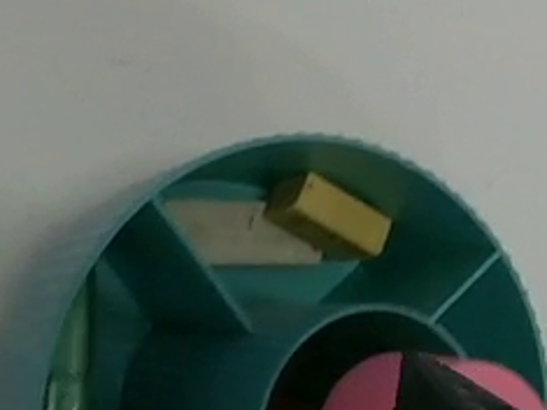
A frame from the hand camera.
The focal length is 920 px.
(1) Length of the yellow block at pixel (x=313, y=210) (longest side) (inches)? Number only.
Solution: 1.4
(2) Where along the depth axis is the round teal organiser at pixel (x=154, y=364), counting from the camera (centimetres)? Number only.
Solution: 26.7
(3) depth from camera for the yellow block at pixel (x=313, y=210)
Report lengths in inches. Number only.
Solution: 10.7
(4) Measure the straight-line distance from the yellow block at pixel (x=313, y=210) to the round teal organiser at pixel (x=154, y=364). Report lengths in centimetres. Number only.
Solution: 6.5
